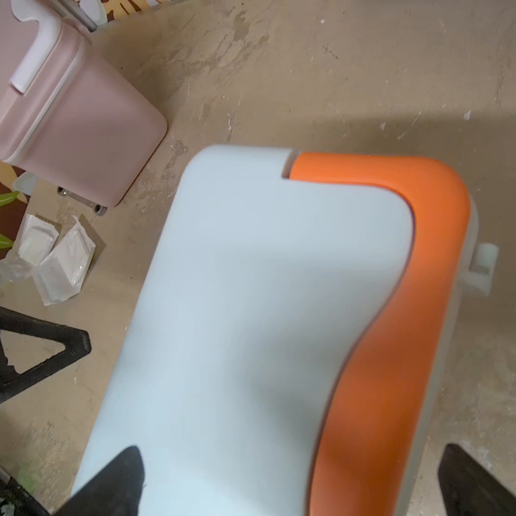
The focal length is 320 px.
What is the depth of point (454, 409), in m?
0.233
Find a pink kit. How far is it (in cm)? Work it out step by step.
Location: (55, 113)
Edge pixels: (14, 165), (93, 49)
Size in the image = sqrt((93 - 14)^2 + (165 - 49)^2) = 140 px
Physical size: about 14.6 cm
Distance from the camera = focal length * physical size / size in the image = 320 * 14.6 / 140 = 33.4 cm
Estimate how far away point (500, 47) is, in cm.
27.7
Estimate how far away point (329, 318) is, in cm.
12.8
